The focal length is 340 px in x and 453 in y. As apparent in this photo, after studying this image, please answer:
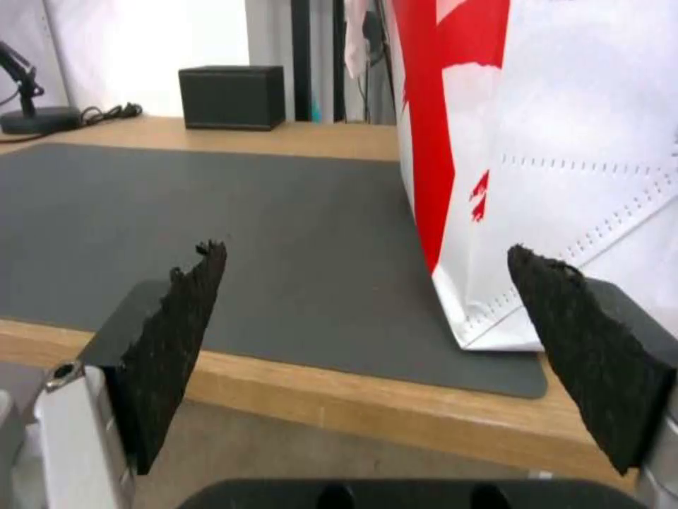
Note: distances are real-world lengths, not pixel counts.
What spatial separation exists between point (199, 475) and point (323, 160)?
0.890 metres

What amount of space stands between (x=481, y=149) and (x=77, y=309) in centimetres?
31.4

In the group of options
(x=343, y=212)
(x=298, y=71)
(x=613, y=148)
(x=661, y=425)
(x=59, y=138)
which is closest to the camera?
(x=661, y=425)

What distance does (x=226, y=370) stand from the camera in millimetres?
226

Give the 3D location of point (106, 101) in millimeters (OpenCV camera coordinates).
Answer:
(-640, -317, 937)

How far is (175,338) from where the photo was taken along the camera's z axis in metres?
0.092

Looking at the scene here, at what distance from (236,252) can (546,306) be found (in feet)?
0.948

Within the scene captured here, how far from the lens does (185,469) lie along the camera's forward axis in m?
1.071

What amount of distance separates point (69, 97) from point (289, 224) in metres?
0.952

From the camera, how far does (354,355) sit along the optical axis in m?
0.232

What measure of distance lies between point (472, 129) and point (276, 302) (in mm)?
171

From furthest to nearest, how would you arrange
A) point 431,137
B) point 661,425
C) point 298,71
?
point 298,71 > point 431,137 > point 661,425

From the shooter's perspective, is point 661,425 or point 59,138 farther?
point 59,138

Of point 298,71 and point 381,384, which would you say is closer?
point 381,384

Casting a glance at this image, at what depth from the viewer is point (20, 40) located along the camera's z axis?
0.877m

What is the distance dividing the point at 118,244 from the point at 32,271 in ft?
0.232

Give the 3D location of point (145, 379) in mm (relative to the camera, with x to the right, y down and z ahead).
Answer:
(-45, 22, 79)

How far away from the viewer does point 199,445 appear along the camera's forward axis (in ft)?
3.735

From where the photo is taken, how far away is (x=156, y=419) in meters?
0.083

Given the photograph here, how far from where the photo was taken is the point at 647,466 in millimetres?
78

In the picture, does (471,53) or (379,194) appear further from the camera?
(379,194)

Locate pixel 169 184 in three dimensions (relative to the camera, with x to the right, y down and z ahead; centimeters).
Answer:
(-24.2, -7.6, 48.7)

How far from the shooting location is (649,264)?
19.9 centimetres
